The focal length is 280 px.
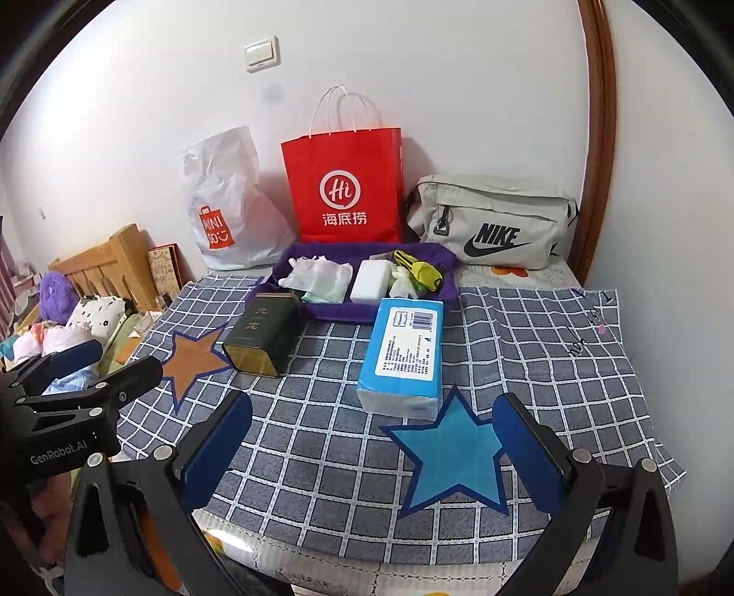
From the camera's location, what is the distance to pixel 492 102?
0.460m

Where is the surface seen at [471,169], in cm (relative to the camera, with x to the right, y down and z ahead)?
(23.1, -33.5, 57.5)

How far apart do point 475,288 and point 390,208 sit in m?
0.233

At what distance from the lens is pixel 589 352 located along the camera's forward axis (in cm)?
34.8

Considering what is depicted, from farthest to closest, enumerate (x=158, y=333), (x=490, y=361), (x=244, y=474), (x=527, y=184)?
(x=527, y=184) > (x=158, y=333) > (x=490, y=361) > (x=244, y=474)

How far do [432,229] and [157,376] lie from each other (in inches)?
21.39

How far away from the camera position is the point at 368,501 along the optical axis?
0.245 meters

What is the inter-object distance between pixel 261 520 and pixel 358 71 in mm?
794

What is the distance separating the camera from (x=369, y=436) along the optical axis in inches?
11.97

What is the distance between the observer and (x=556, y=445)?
0.222 ft

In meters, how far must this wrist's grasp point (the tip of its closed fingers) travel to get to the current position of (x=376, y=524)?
0.198

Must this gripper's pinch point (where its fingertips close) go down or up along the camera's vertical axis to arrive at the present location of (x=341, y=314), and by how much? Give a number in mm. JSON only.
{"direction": "up", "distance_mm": 33}

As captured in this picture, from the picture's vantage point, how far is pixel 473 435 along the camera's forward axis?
0.288 m

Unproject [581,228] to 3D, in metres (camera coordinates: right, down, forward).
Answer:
(0.555, -0.224, 0.578)

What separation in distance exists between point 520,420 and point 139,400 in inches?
20.61

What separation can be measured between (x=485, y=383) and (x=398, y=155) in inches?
18.32

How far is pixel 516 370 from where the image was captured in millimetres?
346

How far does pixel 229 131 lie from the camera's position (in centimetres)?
41.3

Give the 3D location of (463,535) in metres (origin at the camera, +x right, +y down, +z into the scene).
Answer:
(0.088, 0.217, 0.200)

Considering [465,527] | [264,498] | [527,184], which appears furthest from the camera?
[527,184]

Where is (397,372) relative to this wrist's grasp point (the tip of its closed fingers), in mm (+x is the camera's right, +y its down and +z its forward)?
(27, 30, 177)

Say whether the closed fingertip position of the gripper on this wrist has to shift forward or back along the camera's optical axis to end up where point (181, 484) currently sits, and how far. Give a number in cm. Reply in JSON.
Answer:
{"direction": "back", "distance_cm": 7.4}

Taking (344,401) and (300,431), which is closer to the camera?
(300,431)

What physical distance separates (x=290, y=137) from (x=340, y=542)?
30.13 inches

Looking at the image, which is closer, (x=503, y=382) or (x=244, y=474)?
(x=244, y=474)

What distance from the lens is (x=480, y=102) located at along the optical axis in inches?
18.37
